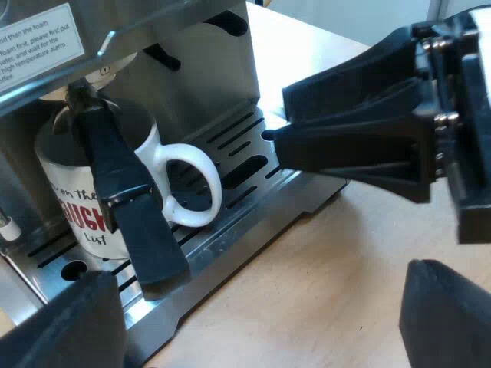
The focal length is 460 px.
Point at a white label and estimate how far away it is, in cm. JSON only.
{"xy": [43, 41], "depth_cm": 20.3}
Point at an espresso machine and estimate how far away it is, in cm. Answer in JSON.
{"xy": [188, 68], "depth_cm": 41.7}
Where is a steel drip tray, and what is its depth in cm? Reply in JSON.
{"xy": [265, 197], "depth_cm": 40.2}
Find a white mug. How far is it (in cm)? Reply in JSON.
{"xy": [62, 159], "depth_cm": 30.0}
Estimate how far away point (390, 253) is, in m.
0.425
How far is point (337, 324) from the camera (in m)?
0.376
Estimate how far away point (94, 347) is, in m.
0.099
